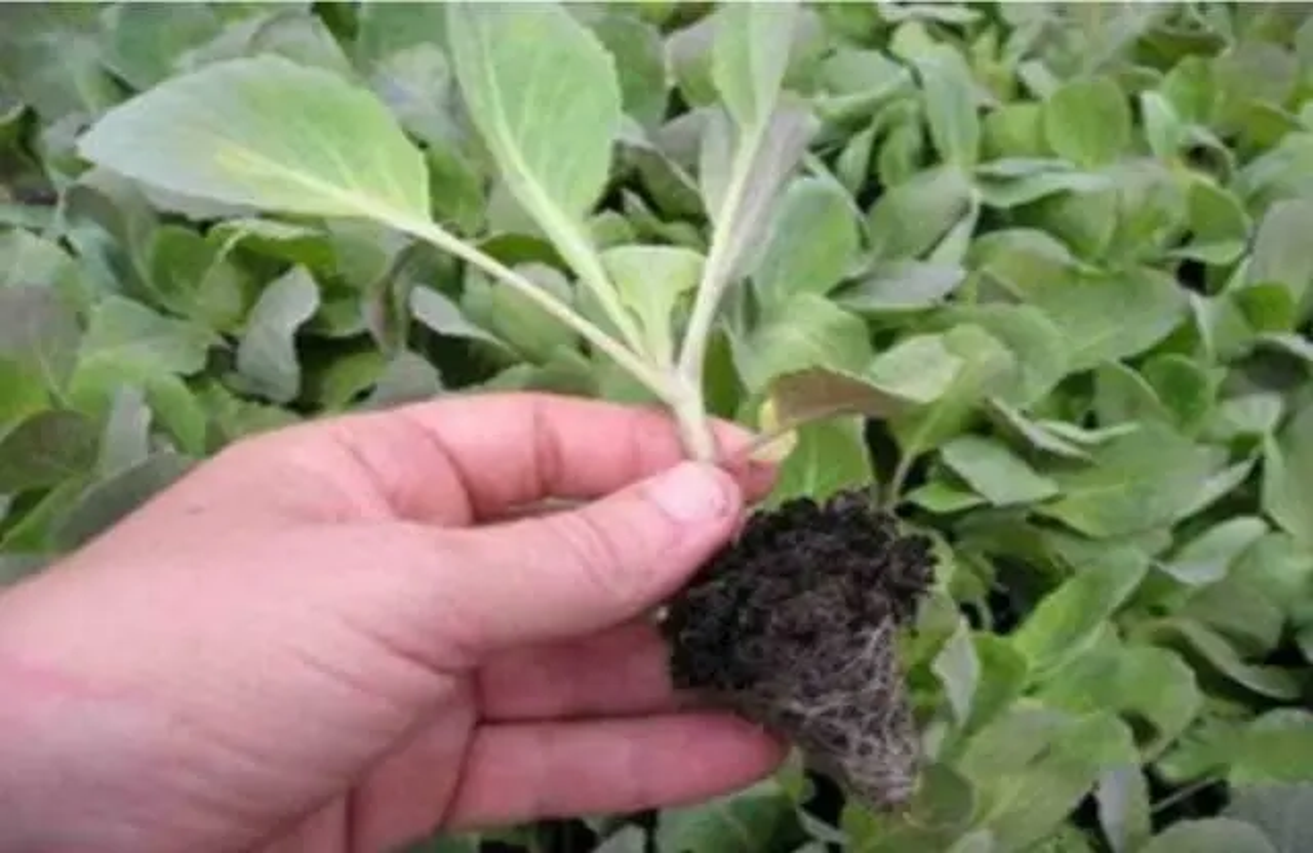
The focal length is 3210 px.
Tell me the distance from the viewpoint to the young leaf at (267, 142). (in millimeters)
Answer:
The young leaf at (267, 142) is at a depth of 609 millimeters.
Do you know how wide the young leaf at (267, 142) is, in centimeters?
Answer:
The young leaf at (267, 142) is approximately 2.8 centimeters in width.
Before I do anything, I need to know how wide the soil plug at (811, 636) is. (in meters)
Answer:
The real-world width of the soil plug at (811, 636) is close to 0.049 meters.
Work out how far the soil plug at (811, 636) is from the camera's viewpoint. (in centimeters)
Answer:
Along the camera's viewing axis, the soil plug at (811, 636) is 57.5 centimeters out.
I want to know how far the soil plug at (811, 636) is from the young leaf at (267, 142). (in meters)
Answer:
From the soil plug at (811, 636) to the young leaf at (267, 142) it is 0.141 meters.
